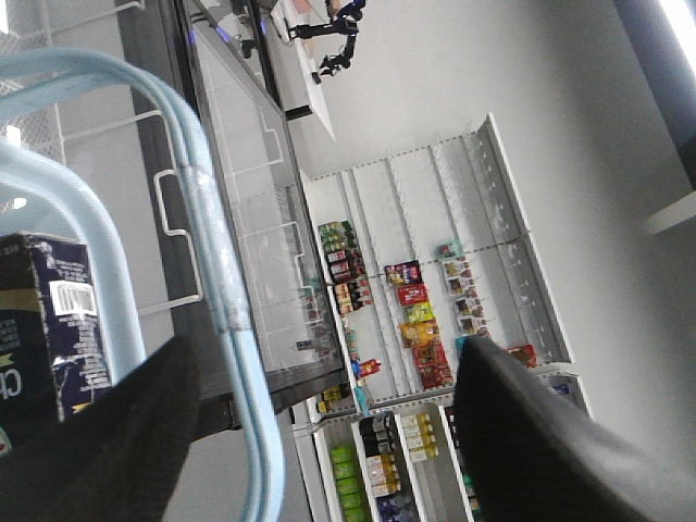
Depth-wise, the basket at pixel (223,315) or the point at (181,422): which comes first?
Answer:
The point at (181,422)
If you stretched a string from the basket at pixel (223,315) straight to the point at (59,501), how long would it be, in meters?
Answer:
Approx. 0.104 m
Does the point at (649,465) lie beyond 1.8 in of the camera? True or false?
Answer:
True
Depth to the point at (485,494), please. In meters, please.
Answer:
Approx. 0.103 m
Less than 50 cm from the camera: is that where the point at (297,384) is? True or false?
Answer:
False
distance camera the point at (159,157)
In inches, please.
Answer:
Approx. 34.9 in
